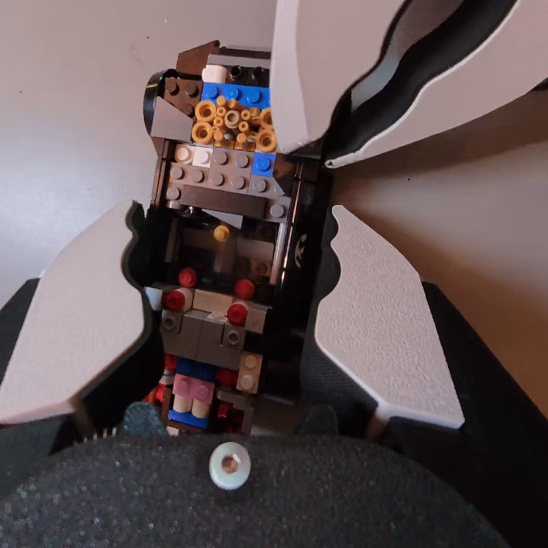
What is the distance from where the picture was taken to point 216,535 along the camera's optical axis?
0.047 metres

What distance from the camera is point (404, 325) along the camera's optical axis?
8.2 cm

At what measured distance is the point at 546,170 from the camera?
139 millimetres

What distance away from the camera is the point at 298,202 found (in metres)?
0.120

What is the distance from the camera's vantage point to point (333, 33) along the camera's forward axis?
0.068 meters

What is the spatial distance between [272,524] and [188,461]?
0.045ft

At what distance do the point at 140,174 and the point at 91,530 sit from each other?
5.41 inches

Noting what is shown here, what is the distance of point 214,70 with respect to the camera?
0.385ft

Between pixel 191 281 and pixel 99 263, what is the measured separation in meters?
0.048

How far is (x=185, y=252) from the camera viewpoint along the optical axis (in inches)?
5.58

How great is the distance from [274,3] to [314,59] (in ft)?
0.315

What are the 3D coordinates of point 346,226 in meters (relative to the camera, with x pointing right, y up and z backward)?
(0.023, 0.017, -0.113)

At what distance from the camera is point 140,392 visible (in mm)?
73

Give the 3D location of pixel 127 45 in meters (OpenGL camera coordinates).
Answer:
(-0.070, 0.109, -0.143)

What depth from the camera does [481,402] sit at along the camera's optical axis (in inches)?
2.76

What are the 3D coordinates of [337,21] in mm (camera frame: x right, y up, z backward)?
(13, 53, -66)
